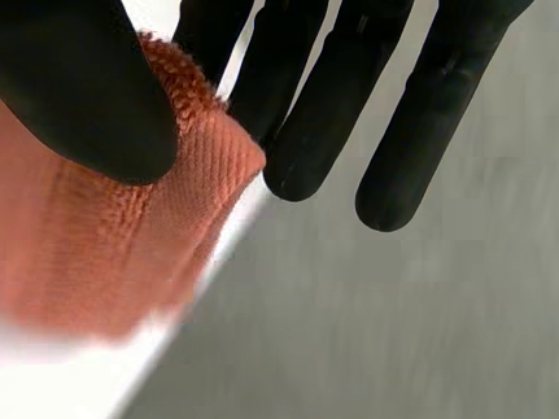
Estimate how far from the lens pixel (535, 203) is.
It's 63.6 centimetres away.

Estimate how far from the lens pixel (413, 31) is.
It's 59.6 centimetres away.

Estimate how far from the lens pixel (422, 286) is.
It's 70.7 centimetres away.

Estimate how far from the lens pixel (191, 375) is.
It's 86.8 centimetres away.

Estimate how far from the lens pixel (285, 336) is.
It's 78.9 centimetres away.

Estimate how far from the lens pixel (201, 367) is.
It's 85.5 centimetres away.

